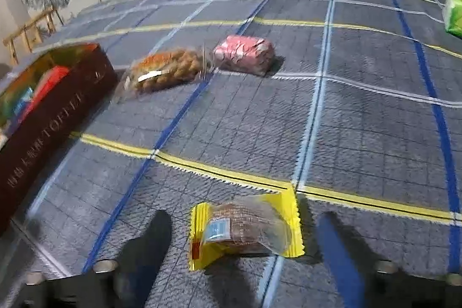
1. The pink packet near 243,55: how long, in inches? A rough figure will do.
Approximately 2 in.
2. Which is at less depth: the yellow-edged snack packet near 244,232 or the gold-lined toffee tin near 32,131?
The yellow-edged snack packet is nearer.
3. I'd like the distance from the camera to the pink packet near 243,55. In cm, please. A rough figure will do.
It's about 21 cm away.
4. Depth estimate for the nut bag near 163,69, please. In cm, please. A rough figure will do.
Close to 23 cm.
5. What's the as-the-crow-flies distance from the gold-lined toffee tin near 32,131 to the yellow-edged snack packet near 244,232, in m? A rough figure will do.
It comes to 0.21 m.
